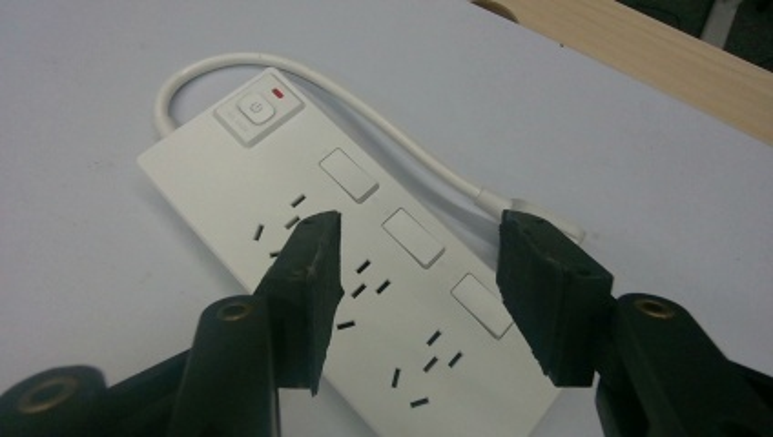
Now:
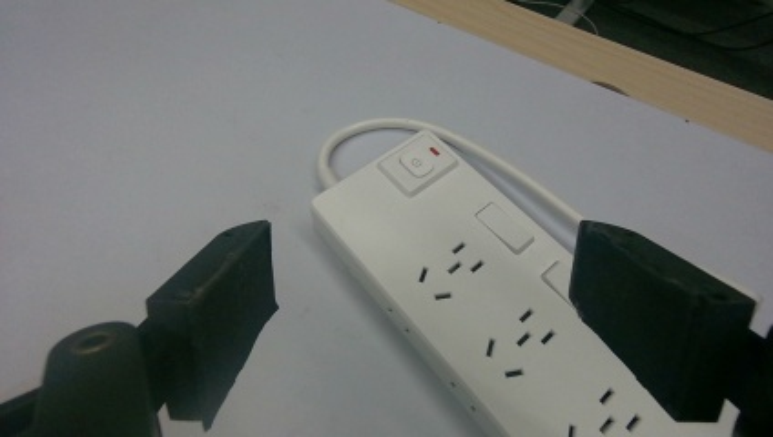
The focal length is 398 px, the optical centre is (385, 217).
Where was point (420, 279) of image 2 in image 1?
[255, 237]
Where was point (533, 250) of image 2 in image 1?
[376, 197]
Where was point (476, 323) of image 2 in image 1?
hidden
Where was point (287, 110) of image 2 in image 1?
[120, 45]
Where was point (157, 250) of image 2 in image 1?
out of view
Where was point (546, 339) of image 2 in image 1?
[381, 289]
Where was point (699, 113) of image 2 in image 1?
[582, 34]
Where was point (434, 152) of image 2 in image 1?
[277, 94]
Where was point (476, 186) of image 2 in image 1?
[322, 131]
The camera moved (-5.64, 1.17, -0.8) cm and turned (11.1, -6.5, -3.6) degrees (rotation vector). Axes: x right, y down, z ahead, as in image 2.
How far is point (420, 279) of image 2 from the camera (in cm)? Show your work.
Same point in image 1: (255, 237)
Lens distortion: small
With the camera's turn undone = (255, 237) rotated by (-11.1, 6.5, 3.6) degrees = (297, 307)
Parallax in x = 297 - 420 = -123 px
Pixels from centre = 297 - 385 = -88 px
Depth = (focal length * move right - pixels from centre * move ahead) / parallax = (398 * (-5.64) - (-88) * (-0.8)) / (-123) = (-2244.72 - 70.4) / (-123) = -2315.12 / (-123) = 18.8 cm
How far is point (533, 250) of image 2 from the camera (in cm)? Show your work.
Same point in image 1: (376, 197)
Lens distortion: small
With the camera's turn undone = (376, 197) rotated by (-11.1, 6.5, 3.6) degrees = (420, 276)
Parallax in x = 420 - 533 = -113 px
Pixels from centre = 420 - 385 = 35 px
Depth = (focal length * move right - pixels from centre * move ahead) / parallax = (398 * (-5.64) - 35 * (-0.8)) / (-113) = (-2244.72 - (-28)) / (-113) = -2216.72 / (-113) = 19.6 cm
